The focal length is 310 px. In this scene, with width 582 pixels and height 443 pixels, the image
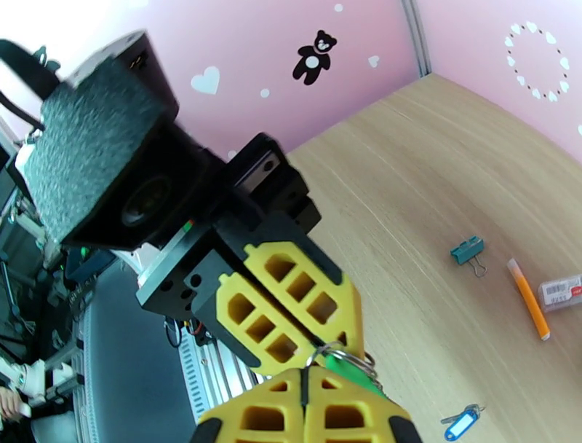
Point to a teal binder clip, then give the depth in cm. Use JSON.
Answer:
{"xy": [466, 251], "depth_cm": 40.3}

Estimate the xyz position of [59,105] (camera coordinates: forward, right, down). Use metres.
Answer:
(0.048, -0.057, -0.029)

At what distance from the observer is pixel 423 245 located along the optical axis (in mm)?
453

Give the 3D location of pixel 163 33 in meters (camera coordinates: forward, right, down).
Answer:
(0.497, -0.297, -0.420)

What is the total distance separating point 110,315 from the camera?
0.641 meters

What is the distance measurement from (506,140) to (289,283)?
609mm

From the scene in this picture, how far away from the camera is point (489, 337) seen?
0.328m

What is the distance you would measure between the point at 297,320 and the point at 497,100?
75.3cm

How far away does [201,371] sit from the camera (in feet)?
1.532

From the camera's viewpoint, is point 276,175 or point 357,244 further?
point 357,244

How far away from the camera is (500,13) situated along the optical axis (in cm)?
39.0

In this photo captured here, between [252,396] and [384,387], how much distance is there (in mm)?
346

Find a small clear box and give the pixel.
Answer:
[562,292]

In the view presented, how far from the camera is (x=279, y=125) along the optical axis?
2.480ft

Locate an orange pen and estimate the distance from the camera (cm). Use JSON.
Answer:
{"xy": [529, 299], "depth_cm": 31.9}

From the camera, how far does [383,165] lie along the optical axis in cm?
58.5

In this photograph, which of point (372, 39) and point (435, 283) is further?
point (372, 39)

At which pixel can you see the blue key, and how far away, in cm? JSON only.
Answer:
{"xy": [463, 423], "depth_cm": 27.2}

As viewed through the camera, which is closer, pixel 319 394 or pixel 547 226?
pixel 319 394

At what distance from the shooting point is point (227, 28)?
1.807ft

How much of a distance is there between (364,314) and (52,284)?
106.17 inches
